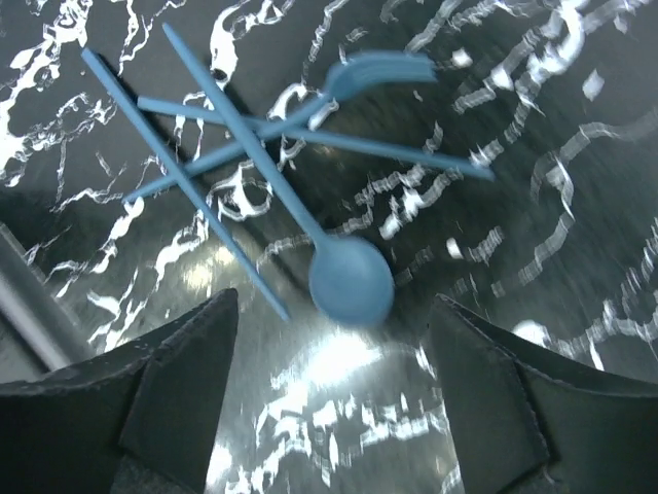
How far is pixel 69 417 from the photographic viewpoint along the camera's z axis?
5.7cm

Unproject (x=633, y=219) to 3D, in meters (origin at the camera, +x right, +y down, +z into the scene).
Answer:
(0.137, -0.014, 0.181)

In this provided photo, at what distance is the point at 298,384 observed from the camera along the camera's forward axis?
218mm

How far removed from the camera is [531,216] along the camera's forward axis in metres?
0.19

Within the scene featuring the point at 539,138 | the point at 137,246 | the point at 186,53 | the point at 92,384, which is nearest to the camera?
the point at 92,384

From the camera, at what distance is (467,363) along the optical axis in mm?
107

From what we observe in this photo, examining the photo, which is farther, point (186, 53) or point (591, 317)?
point (186, 53)

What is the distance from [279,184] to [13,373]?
0.21 meters

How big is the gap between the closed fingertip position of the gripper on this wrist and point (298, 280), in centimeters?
6.6

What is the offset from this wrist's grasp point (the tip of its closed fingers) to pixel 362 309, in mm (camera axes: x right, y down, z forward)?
(16, 9, 50)

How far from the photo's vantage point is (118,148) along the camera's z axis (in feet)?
0.74

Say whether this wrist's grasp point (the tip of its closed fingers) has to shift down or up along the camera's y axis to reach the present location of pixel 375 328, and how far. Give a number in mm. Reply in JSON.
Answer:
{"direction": "down", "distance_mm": 20}

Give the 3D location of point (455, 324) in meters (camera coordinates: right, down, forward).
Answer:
(0.036, 0.021, 0.116)

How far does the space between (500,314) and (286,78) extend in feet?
0.52

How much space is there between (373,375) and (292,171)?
11.4cm

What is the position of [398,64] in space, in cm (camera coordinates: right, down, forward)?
(3.2, -9.0, 19.4)

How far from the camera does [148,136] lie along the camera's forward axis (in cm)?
21.1

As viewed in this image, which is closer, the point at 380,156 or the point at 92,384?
the point at 92,384

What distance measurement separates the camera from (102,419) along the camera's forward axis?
6.5cm

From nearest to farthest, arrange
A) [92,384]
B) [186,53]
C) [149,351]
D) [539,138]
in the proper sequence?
[92,384], [149,351], [539,138], [186,53]

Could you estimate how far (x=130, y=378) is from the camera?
0.07 meters

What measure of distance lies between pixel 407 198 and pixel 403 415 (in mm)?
112

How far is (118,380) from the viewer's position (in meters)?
0.07

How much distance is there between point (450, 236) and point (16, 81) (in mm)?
265

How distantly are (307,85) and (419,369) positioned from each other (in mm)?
155

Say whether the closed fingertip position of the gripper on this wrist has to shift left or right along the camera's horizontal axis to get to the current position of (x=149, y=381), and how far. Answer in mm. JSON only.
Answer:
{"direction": "left", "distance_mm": 36}

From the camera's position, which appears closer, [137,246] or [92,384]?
[92,384]
